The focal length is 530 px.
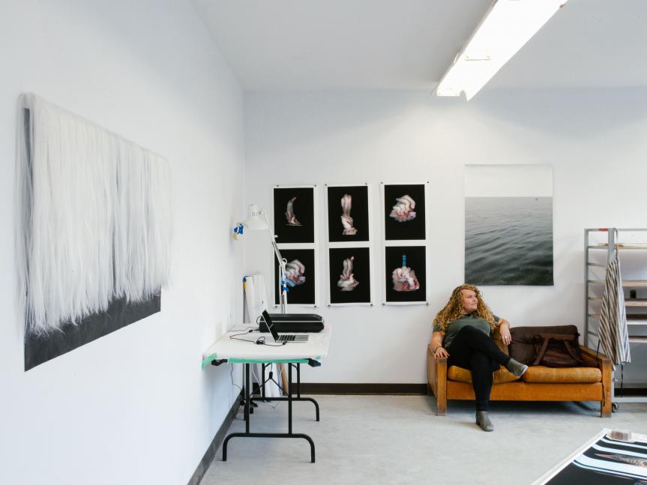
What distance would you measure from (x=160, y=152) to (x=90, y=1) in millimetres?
807

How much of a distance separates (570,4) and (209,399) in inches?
126

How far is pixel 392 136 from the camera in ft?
15.7

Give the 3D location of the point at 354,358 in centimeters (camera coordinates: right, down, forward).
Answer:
(29, 105, 479)

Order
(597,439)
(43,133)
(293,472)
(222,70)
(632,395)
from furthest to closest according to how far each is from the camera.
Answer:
(632,395), (222,70), (293,472), (597,439), (43,133)

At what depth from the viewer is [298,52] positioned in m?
3.78

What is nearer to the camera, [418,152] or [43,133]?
[43,133]

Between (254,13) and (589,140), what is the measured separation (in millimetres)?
3267

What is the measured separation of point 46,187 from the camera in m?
1.37

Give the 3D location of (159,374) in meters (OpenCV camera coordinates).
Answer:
(-0.75, 0.60, 2.39)

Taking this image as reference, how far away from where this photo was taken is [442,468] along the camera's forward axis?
3260 mm

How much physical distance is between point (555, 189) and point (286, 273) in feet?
8.32

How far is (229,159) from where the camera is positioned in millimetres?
4068

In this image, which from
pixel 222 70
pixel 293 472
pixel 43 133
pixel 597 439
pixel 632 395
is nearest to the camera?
pixel 43 133

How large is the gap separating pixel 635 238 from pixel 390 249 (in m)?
2.18

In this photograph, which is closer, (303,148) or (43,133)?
(43,133)

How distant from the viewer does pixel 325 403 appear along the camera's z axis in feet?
14.8

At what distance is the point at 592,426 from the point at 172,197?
352 centimetres

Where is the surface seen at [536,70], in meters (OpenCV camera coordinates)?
(1.68, -1.36, 4.19)

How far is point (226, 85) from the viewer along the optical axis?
3.95 meters

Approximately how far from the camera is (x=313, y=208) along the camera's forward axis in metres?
4.78

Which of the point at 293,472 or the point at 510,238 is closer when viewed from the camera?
the point at 293,472

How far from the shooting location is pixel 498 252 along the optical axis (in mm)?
4748
